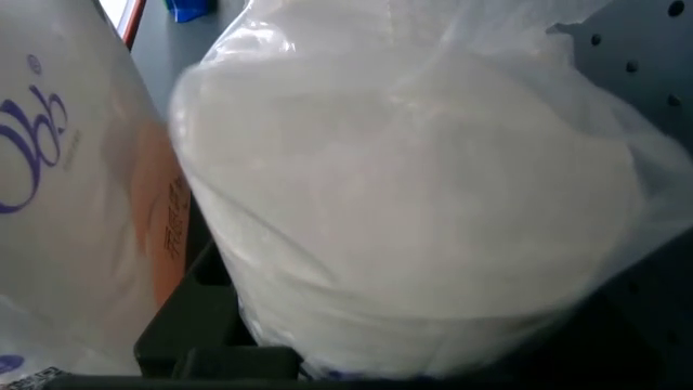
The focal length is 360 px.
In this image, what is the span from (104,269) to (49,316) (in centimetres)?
2.6

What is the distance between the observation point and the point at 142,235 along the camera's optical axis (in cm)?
16.8

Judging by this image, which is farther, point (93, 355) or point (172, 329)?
point (93, 355)

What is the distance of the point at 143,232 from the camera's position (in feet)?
0.557

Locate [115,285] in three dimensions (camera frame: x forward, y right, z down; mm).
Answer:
(145, -95, 35)

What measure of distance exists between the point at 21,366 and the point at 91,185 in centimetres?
6.5

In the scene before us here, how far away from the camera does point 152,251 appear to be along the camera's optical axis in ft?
0.569

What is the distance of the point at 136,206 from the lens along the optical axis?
6.67 inches

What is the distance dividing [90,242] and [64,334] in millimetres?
33

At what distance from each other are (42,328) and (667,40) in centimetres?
26.6

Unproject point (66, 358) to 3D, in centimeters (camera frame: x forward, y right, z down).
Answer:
(12.6, -10.0, 5.6)

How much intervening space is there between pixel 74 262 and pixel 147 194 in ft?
0.196

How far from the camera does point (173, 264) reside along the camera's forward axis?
193mm

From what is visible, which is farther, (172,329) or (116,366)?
(116,366)

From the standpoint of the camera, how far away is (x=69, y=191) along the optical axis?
0.128 m

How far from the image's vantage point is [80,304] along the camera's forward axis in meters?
0.128

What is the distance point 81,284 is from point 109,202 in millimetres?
36

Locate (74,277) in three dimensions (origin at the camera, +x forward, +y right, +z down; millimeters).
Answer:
(126, -97, 28)

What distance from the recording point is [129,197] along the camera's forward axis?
0.538 ft

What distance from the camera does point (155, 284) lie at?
0.563ft
